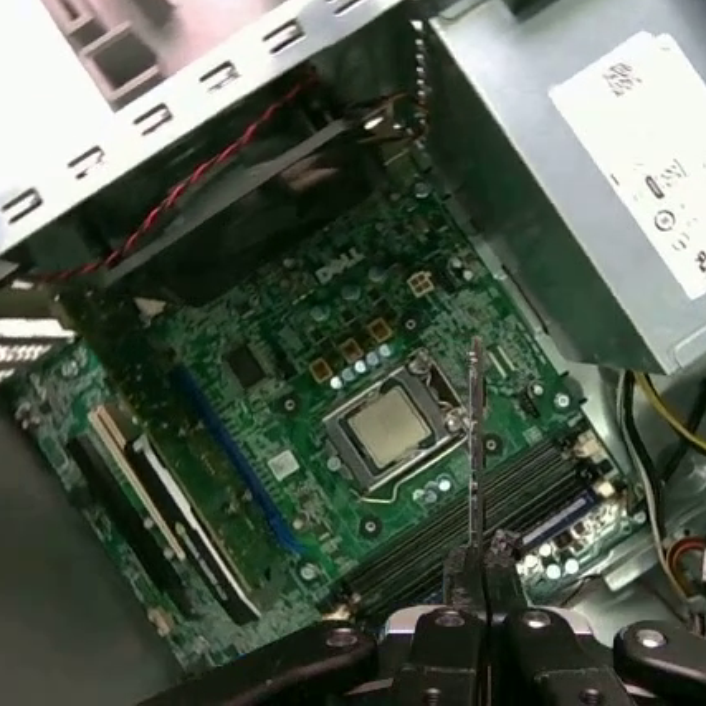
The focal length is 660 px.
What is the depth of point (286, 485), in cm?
33.7
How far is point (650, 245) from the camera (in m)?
0.202
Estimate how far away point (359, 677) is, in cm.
10.5
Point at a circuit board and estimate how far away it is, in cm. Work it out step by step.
Position in the image: (296, 400)
Edges: (90, 518), (532, 337)
Span in the image = √((532 - 90)² + (518 - 337)²) = 478 px
Physical span ≈ 24.6 cm
Depth = focal length × physical span / span in the image = 660 × 24.6 / 478 = 34.0 cm
